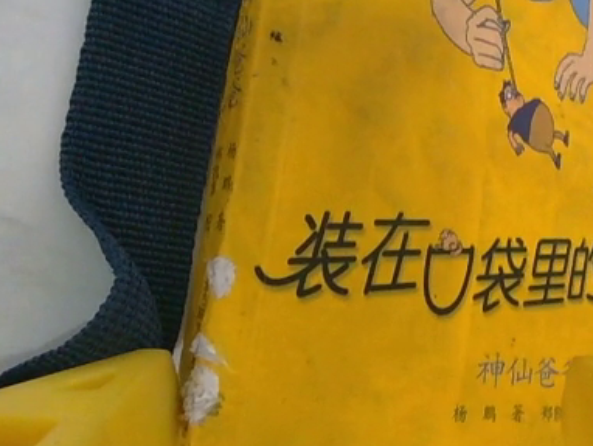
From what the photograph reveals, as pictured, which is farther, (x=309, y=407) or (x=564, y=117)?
(x=564, y=117)

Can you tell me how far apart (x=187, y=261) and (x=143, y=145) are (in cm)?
2.0

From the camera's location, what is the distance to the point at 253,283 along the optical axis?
0.10 m

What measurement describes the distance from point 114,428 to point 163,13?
0.07m

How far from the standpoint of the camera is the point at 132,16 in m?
0.10

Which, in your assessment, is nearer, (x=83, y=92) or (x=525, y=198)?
(x=83, y=92)

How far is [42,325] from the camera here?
3.71 inches

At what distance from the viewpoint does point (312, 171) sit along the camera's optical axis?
0.339ft

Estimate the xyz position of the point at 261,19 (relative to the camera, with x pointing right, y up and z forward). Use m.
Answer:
(-0.006, 0.034, 0.100)

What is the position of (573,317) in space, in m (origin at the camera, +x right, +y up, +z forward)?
(0.064, -0.022, 0.136)

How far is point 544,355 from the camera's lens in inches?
5.12

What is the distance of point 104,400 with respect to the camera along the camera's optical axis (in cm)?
7.9

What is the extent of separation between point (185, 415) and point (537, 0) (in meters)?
0.12

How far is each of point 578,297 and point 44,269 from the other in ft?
0.37

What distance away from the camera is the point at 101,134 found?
3.84 inches

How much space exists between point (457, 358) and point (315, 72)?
0.200 feet

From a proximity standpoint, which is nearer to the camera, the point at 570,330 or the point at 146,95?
the point at 146,95

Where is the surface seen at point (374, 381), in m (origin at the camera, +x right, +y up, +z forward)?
(0.014, -0.028, 0.108)

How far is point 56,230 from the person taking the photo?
9.6cm

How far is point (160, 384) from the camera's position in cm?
9.1

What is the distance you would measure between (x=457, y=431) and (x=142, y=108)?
83mm
